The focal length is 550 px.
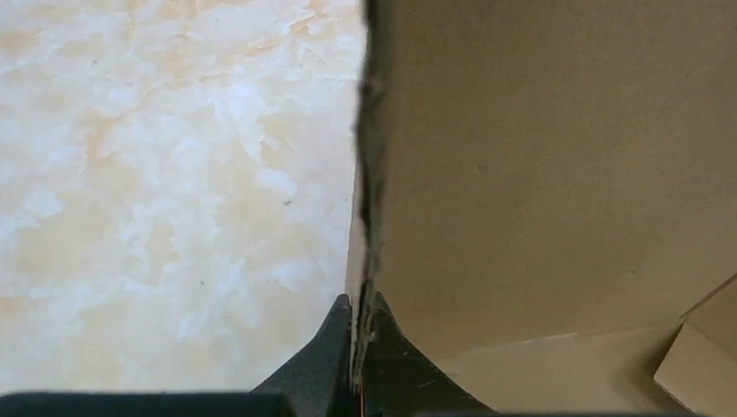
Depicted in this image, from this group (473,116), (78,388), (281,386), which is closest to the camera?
(281,386)

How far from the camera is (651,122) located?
5.88 inches

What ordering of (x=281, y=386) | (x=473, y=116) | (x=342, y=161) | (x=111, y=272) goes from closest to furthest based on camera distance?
(x=281, y=386) < (x=473, y=116) < (x=111, y=272) < (x=342, y=161)

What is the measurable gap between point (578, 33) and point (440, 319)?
136mm

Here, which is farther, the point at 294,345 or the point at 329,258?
the point at 329,258

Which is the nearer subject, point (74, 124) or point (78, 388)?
point (78, 388)

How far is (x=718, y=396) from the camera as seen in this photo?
10.13 inches

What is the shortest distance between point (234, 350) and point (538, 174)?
0.17 metres

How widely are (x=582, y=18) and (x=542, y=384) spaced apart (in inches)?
7.52

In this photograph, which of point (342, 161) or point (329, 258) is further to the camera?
point (342, 161)

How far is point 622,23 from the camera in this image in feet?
0.40

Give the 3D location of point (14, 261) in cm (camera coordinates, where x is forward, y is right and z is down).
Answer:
(28.0, -18.6, 2.8)

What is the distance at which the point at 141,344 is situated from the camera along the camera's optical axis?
261 mm

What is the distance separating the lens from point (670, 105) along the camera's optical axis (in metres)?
0.14

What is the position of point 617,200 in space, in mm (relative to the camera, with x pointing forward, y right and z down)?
(177, 81, -2)

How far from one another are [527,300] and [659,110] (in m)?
0.10

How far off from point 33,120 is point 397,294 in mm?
264

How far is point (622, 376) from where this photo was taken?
262mm

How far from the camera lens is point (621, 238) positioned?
7.84 inches

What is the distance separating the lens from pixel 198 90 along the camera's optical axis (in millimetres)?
346

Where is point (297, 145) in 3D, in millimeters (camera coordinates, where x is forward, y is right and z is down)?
(328, -42, -37)

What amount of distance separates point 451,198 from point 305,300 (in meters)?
0.14

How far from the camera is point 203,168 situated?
316 millimetres
